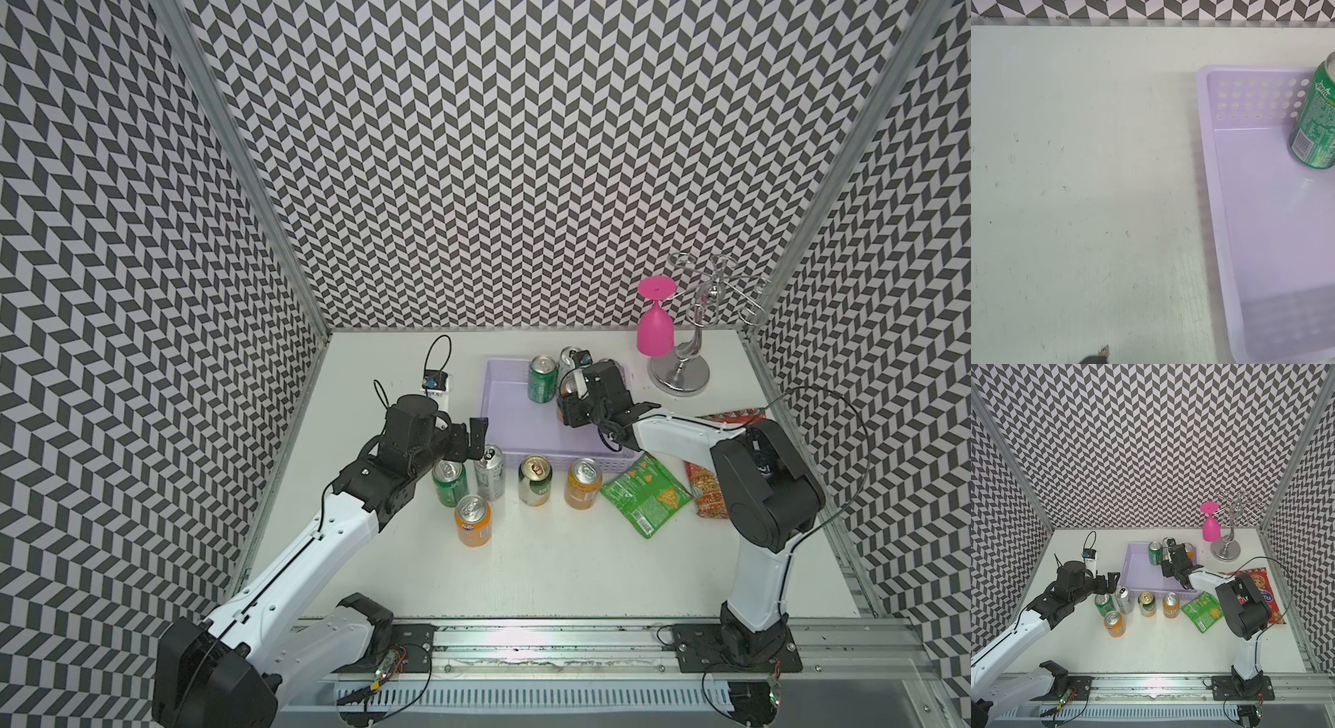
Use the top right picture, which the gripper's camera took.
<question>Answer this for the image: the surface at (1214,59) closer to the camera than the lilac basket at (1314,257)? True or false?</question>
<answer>False.</answer>
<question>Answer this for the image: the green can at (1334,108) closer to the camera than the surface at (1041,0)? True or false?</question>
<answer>True.</answer>
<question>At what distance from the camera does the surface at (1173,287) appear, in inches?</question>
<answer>12.1</answer>
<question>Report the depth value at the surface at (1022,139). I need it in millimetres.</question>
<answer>400</answer>
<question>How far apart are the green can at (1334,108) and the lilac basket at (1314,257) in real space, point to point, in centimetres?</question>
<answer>14.1</answer>
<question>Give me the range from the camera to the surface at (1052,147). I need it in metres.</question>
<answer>0.392</answer>
